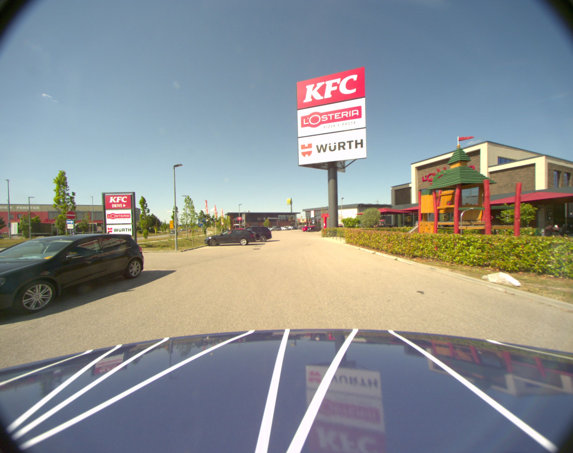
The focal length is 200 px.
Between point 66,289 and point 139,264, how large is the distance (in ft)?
7.41

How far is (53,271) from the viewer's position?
14.1 feet

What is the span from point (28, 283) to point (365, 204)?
4457cm

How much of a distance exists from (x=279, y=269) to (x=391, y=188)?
29.2 m

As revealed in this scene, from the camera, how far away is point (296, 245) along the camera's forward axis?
17.3 metres

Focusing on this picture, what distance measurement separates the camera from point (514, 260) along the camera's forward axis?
5677 millimetres

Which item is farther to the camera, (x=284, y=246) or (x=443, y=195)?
(x=284, y=246)

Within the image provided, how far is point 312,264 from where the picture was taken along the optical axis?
28.5 ft

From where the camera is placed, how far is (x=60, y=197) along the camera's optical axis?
17843mm

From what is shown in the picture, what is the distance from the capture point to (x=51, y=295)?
168 inches

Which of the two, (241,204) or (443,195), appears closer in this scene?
(443,195)

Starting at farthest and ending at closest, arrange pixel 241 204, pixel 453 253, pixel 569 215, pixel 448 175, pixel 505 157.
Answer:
pixel 241 204 > pixel 505 157 > pixel 569 215 > pixel 448 175 > pixel 453 253

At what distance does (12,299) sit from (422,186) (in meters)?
33.3

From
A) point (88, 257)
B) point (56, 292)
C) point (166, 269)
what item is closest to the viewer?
point (56, 292)

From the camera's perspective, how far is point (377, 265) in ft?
26.3

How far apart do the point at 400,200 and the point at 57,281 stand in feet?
111

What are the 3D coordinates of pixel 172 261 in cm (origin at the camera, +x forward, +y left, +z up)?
(1048, 600, -169)

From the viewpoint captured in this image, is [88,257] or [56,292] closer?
[56,292]

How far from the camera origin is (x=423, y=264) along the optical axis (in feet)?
24.9

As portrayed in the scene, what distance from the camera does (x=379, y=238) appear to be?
33.6 feet

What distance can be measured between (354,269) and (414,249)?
2.46 m

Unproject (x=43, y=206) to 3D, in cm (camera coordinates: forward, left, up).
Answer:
(7496, 9085, 822)

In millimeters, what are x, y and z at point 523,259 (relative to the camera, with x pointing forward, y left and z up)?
(5522, -6471, -836)
